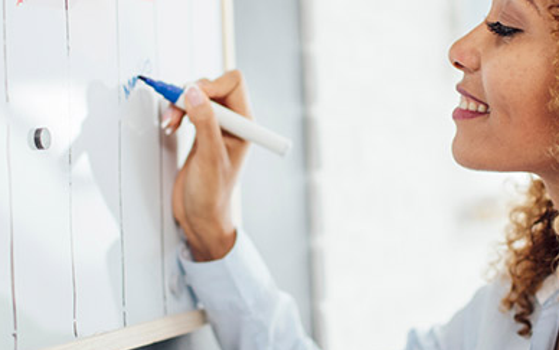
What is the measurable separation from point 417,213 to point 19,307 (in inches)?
47.4

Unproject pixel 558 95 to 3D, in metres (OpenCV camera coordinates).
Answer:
(0.28, -0.08, 0.75)

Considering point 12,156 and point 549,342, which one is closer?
point 12,156

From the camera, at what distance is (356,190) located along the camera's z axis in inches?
55.1

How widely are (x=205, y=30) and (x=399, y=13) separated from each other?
83cm

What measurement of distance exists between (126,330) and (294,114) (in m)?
0.57

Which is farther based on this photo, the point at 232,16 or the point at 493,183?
the point at 493,183

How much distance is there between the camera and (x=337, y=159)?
1.33 metres

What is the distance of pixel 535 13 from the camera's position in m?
0.78

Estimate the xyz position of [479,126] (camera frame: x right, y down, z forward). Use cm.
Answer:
(22, -5, 83)

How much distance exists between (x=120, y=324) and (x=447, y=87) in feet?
4.60

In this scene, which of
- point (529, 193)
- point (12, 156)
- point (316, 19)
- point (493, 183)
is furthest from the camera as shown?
point (493, 183)

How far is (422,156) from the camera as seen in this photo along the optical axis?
176cm

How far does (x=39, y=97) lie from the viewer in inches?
24.7

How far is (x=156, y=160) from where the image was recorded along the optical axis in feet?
2.66

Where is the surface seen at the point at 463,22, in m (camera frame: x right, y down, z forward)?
(0.49, -0.40, 1.97)

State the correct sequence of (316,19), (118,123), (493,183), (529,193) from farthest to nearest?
(493,183) → (316,19) → (529,193) → (118,123)

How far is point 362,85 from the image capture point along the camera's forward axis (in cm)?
144

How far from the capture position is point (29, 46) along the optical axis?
62 cm

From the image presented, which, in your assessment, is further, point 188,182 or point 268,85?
point 268,85

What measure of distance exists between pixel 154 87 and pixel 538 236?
0.55 meters

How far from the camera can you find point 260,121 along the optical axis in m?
1.09

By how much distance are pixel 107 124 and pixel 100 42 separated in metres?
0.08
